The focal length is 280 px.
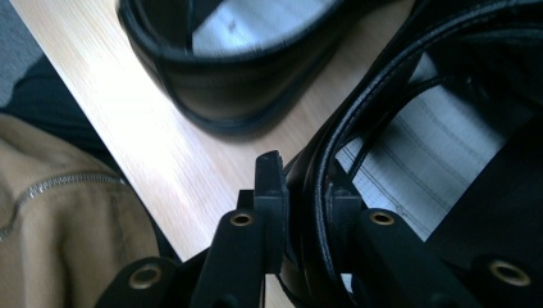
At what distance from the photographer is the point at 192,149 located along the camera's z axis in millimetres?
191

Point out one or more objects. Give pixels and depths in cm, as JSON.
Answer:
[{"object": "tan sleeve", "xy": [58, 212], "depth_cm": 18.5}]

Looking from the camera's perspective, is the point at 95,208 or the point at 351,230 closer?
the point at 351,230

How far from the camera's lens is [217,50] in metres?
0.195

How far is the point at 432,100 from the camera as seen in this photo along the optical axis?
0.172 m

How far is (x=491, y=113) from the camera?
166mm

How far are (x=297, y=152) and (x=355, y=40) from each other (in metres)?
0.084

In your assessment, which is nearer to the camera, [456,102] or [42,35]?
[456,102]

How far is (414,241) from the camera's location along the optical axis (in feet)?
0.204

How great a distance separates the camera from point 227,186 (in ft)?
0.610

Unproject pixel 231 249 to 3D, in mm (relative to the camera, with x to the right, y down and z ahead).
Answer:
(-9, 21, 61)

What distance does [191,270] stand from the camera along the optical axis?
0.065 metres

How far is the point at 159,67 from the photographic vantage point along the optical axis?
103 millimetres

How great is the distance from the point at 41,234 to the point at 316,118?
7.56 inches

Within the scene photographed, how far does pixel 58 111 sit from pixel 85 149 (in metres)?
0.051

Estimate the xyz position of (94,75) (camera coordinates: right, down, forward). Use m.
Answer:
(-0.131, -0.058, 0.204)

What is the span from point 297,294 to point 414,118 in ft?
0.447

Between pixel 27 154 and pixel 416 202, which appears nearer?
pixel 416 202
